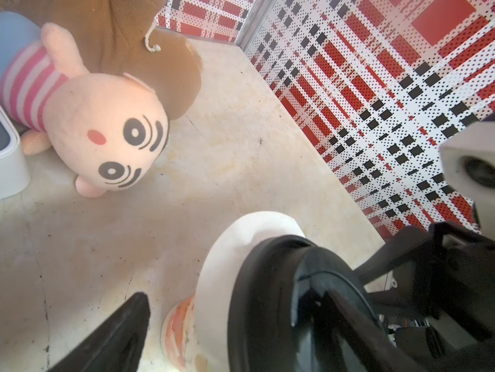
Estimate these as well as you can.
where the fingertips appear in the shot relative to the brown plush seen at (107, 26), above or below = below
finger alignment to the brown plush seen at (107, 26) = left 137 millimeters, up 129 millimeters
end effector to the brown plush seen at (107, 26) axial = 212 millimeters
